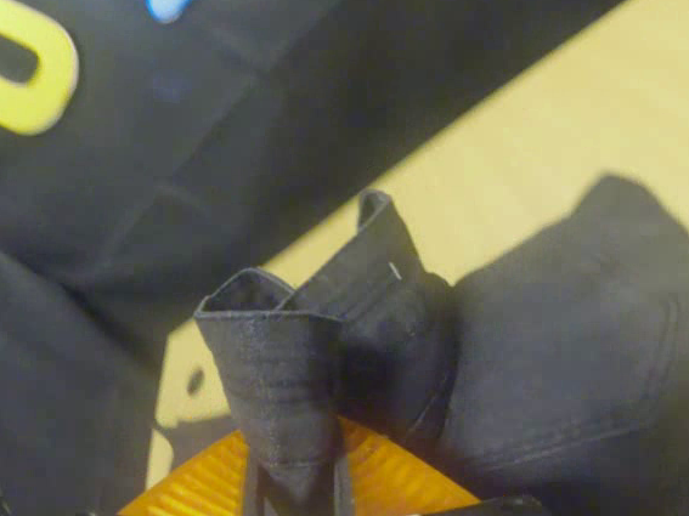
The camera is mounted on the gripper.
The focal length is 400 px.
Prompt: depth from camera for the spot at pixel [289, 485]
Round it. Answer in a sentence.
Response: The camera's distance to the spot at pixel [289, 485] comes out to 10 centimeters.

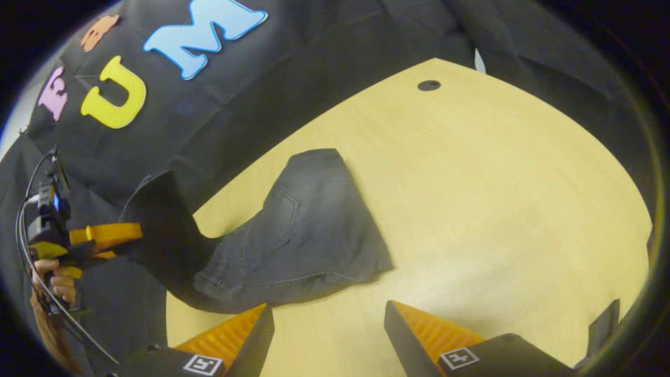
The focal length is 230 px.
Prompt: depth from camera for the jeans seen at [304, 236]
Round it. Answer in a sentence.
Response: The camera's distance to the jeans seen at [304, 236] comes out to 24 centimeters.

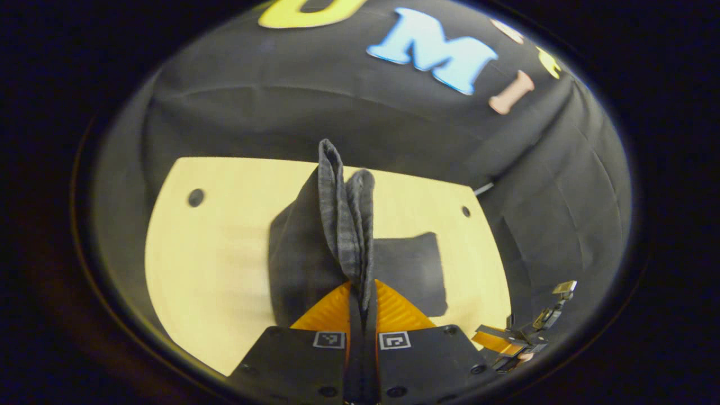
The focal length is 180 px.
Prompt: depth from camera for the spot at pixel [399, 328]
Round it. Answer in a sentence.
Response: The camera's distance to the spot at pixel [399, 328] comes out to 7 centimeters.

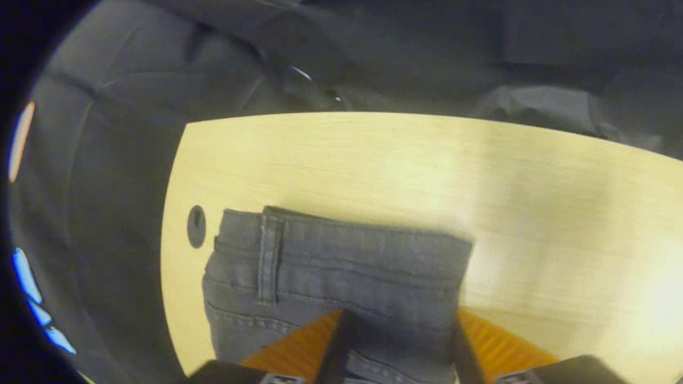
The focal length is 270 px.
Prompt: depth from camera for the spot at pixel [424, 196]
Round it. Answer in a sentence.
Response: The camera's distance to the spot at pixel [424, 196] comes out to 16 centimeters.

